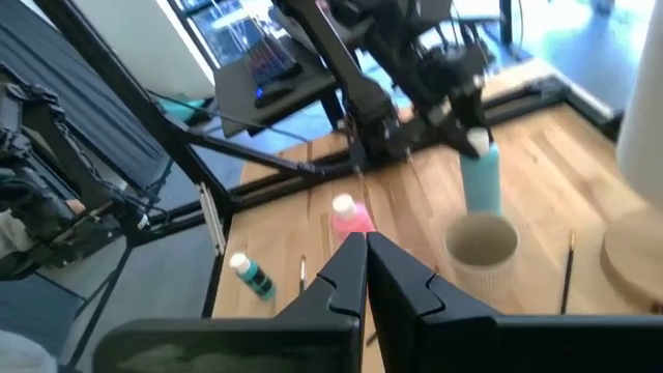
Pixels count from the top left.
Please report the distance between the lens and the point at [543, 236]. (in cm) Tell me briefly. The point at [543, 236] is at a depth of 47.3 cm.
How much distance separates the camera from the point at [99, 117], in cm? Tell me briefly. The depth of the point at [99, 117] is 250.6 cm.
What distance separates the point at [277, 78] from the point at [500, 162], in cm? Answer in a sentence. A straight line from the point at [277, 78] to the point at [500, 162] would be 68.4 cm long.
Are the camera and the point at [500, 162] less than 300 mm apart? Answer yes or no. no
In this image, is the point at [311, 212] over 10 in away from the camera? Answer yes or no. yes
